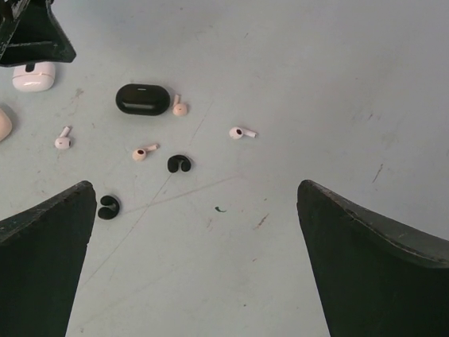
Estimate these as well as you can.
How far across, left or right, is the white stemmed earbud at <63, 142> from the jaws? Estimate: 15.8 centimetres to the left.
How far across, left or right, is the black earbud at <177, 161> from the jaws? Estimate: 2.0 centimetres to the left.
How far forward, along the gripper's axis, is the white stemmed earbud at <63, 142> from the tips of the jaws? 18.3 centimetres from the fingertips.
